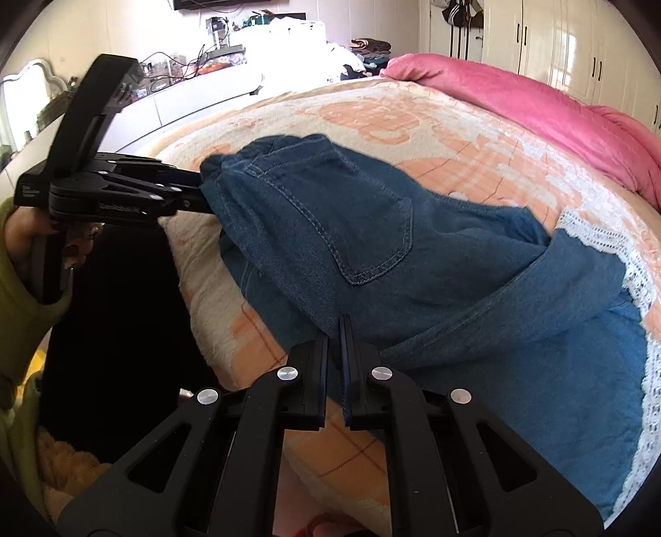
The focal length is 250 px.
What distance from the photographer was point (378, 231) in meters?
0.17

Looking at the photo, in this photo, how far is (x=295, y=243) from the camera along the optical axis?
145 mm

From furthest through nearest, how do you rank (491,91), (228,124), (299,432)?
(491,91)
(228,124)
(299,432)

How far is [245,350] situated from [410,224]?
0.14 metres

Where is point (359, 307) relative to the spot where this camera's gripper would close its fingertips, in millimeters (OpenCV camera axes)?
(15, -12, 11)

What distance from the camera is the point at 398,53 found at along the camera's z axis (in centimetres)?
218.1

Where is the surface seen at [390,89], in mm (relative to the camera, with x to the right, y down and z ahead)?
(177, -518, 611)

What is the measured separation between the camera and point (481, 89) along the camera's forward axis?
57.1 centimetres

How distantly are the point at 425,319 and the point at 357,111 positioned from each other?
455 millimetres

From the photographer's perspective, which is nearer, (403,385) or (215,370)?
(403,385)

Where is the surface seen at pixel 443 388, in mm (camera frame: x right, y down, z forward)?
(60, 67, 114)

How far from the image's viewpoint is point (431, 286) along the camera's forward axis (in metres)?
0.14

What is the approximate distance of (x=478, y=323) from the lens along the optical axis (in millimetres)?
125

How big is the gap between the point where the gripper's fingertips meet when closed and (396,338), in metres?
0.03

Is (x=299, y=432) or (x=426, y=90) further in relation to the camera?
(x=426, y=90)

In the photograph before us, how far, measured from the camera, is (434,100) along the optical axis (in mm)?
564

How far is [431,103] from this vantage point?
1.742ft

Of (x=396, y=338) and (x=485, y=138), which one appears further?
(x=485, y=138)

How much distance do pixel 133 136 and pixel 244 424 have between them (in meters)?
1.32

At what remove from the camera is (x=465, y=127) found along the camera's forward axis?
414mm

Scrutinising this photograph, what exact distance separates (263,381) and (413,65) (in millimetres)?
1083

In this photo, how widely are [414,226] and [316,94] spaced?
603mm

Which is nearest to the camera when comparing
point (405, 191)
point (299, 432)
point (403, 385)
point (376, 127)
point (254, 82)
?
point (403, 385)

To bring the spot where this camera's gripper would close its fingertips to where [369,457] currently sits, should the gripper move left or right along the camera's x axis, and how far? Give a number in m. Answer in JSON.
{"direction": "right", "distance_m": 0.020}

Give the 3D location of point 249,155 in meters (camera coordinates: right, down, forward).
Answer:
(-0.070, -0.093, 0.199)

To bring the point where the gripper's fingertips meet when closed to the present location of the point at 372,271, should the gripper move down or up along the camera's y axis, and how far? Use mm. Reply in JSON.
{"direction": "up", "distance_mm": 32}

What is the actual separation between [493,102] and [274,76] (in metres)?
1.21
